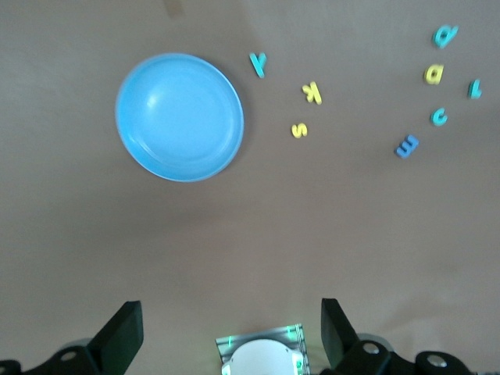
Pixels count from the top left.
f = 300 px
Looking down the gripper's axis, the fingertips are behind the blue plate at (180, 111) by 339mm.
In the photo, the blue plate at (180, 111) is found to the left of the gripper.
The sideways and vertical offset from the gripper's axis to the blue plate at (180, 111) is 107mm to the left and 162mm up.
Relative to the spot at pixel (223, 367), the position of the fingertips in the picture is higher.
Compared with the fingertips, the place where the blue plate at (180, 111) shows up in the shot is higher.
